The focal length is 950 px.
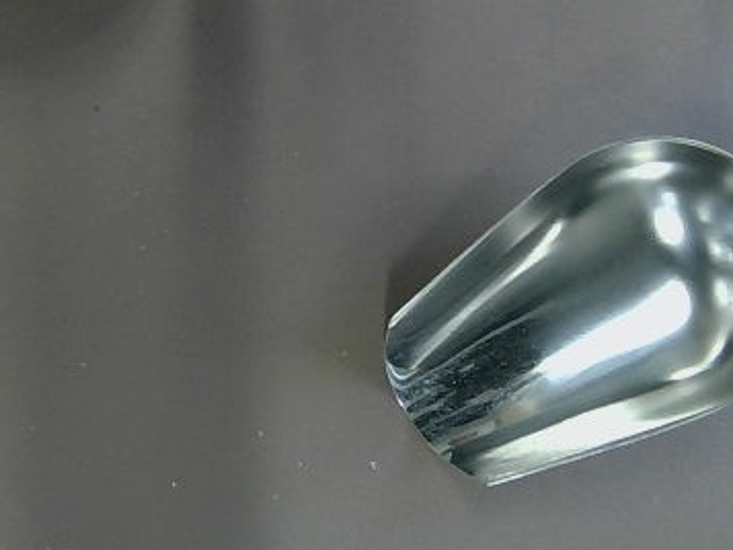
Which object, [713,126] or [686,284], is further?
[713,126]

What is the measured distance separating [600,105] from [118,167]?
184mm

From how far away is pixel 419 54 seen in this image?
359 mm

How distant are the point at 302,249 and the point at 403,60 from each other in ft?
0.267

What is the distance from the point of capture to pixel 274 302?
14.10 inches

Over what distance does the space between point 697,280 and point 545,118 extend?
8.2cm

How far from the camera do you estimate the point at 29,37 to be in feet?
1.179

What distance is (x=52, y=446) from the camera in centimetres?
35.7

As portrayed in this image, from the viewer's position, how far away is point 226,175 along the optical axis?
359 millimetres

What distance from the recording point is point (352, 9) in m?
0.359

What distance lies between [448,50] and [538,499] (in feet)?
0.568

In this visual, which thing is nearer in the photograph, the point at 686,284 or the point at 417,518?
the point at 686,284

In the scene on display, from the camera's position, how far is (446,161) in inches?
14.13

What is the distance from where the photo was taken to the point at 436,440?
350 mm

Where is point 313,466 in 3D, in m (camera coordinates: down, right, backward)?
(0.072, -0.020, -0.358)

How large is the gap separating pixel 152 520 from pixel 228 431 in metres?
0.043

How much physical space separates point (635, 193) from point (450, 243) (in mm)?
71

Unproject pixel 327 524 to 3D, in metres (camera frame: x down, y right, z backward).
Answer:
(0.093, -0.015, -0.357)

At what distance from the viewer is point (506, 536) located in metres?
0.357

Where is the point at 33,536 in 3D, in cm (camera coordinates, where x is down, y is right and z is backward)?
(9.8, -12.4, -35.7)
